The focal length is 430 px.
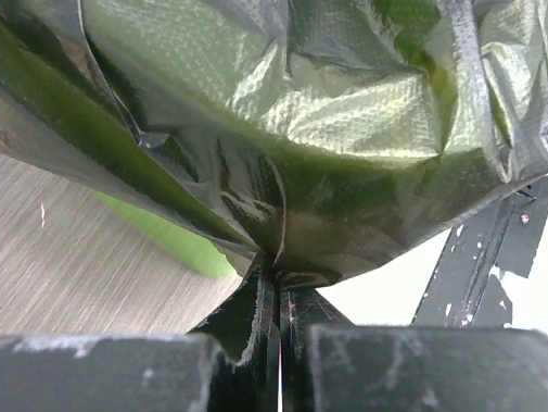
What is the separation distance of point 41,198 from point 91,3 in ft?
1.277

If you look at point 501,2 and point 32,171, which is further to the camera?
point 32,171

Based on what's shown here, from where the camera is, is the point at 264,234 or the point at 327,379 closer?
the point at 327,379

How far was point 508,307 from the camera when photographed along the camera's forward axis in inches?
18.40

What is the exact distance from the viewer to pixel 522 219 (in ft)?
1.658

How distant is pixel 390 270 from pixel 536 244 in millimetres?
194

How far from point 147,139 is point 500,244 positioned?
49.6 centimetres

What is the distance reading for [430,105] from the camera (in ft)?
0.286

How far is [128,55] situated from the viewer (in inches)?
3.30

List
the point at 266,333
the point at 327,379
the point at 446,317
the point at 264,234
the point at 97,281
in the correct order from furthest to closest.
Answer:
the point at 446,317
the point at 97,281
the point at 264,234
the point at 266,333
the point at 327,379

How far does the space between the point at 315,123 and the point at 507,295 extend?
478mm

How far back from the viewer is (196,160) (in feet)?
0.320

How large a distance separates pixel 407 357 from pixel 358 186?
58 mm

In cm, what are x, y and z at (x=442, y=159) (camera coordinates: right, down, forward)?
(3.4, -0.9, 8.5)

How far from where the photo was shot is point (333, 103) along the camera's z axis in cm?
8.7

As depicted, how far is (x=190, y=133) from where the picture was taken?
92mm

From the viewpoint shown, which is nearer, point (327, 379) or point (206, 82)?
point (327, 379)

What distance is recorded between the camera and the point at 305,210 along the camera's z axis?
9.5 cm

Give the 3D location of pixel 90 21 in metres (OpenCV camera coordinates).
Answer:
(-0.035, -0.035, 0.083)

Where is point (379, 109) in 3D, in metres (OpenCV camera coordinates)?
(0.022, -0.020, 0.087)

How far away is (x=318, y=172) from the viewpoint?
8.7 cm

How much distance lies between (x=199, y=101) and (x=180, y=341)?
0.060 m

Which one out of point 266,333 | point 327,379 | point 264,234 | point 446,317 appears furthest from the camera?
point 446,317
